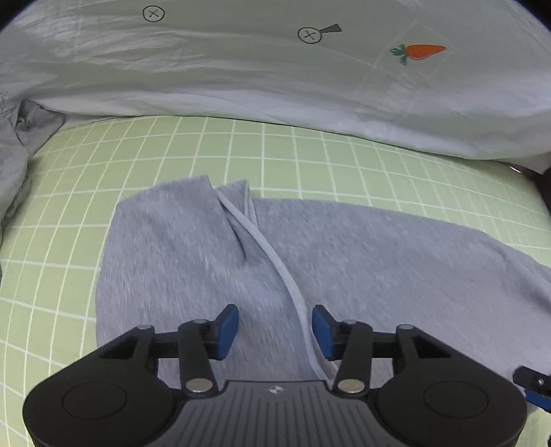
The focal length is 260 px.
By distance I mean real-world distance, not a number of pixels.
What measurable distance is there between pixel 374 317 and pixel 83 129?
18.17 inches

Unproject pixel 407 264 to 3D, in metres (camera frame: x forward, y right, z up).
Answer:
(0.227, 0.125, -0.019)

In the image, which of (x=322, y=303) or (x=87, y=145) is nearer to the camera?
(x=322, y=303)

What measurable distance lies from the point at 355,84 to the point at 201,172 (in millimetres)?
226

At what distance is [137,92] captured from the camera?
279 millimetres

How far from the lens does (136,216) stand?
208 millimetres

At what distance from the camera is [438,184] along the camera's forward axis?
0.305 metres

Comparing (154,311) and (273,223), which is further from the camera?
(273,223)

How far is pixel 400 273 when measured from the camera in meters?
0.221

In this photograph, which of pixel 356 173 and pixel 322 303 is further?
pixel 356 173

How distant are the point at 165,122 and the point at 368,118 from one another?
280 mm

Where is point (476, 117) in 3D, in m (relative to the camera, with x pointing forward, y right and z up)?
(0.260, 0.295, 0.189)

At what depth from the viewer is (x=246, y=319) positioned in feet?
0.560

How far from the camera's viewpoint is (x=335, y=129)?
318 mm

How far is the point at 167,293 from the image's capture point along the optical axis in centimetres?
17.0

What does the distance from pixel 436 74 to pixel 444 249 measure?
23.4 cm

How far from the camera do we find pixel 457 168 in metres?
0.334
